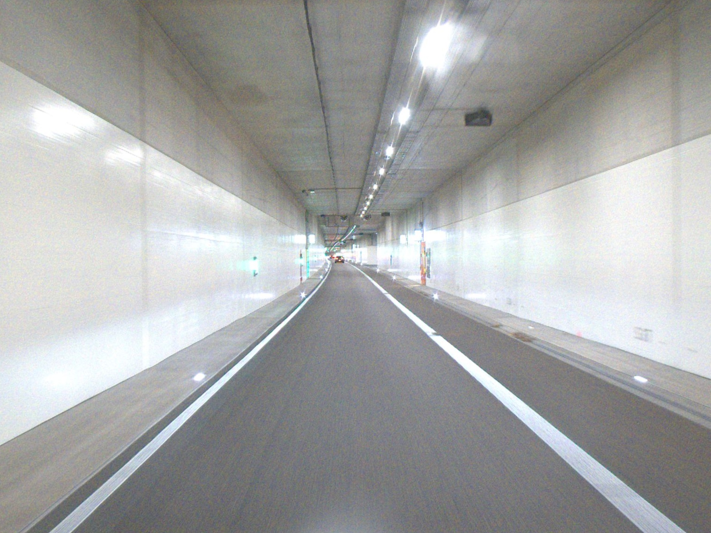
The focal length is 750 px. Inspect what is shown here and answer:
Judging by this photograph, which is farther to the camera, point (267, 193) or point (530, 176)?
point (267, 193)

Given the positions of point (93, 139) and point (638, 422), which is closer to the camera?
point (638, 422)

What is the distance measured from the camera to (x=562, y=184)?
16326 millimetres

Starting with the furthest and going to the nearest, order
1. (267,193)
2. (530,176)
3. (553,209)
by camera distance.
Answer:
1. (267,193)
2. (530,176)
3. (553,209)

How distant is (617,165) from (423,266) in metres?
31.5

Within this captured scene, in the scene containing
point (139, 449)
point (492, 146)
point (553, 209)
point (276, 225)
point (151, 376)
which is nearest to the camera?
point (139, 449)

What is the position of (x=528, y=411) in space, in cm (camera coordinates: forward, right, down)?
(772, 178, 141)

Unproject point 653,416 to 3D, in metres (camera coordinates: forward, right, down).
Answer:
(7.37, 2.94, 1.41)

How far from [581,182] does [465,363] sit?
5.70 meters

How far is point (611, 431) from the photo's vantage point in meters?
6.71

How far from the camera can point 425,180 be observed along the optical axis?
118 ft

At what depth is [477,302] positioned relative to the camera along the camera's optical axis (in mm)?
25486

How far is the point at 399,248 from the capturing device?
6525cm

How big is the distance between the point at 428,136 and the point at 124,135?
14299 mm

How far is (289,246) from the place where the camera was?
121 feet

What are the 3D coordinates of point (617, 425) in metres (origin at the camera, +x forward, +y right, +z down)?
(6.98, 2.44, 1.41)

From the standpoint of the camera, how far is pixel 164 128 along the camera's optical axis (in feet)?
38.0

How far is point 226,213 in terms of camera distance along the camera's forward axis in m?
17.3

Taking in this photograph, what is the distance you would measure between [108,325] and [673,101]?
26.7 feet

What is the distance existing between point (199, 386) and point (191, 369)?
1500 millimetres

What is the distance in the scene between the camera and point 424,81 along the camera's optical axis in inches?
610

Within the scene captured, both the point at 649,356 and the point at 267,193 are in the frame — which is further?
the point at 267,193

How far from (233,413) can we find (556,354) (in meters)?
6.47
